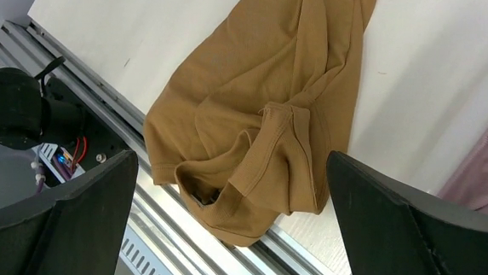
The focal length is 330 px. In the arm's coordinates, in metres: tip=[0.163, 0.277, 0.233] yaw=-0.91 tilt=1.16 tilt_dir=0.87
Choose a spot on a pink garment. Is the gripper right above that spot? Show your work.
Pink garment: at (474, 187)
Where the gripper would land: (315, 177)
Gap right in the picture ≈ 0.113 m
Gap up in the picture ≈ -0.012 m
Picture right, in the arm's axes = (cos(yaw), sin(yaw)) = (cos(-0.91), sin(-0.91)) = (0.614, -0.790)
Picture up, in the arm's axes = (-sin(yaw), cos(yaw)) = (0.790, 0.614)
Move = gap right × picture right + gap up × picture up = 0.113 × (0.614, -0.790) + (-0.012) × (0.790, 0.614) = (0.060, -0.097) m
New position = tip + move = (0.163, 0.277) + (0.060, -0.097) = (0.223, 0.180) m
Length of the move = √(0.060² + (-0.097)²) = 0.114 m
Lined up (within 0.02 m)? 0.114 ≥ 0.02, so no
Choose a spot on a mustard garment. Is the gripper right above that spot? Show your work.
Mustard garment: at (245, 123)
Where the gripper would land: (315, 177)
Gap right in the picture ≈ -0.072 m
Gap up in the picture ≈ 0.059 m
Picture right, in the arm's axes = (cos(yaw), sin(yaw)) = (cos(-0.91), sin(-0.91)) = (0.614, -0.790)
Picture up, in the arm's axes = (-sin(yaw), cos(yaw)) = (0.790, 0.614)
Move = gap right × picture right + gap up × picture up = -0.072 × (0.614, -0.790) + 0.059 × (0.790, 0.614) = (0.002, 0.093) m
New position = tip + move = (0.163, 0.277) + (0.002, 0.093) = (0.165, 0.370) m
Length of the move = √(0.002² + 0.093²) = 0.093 m
Lined up (within 0.02 m)? 0.093 ≥ 0.02, so no
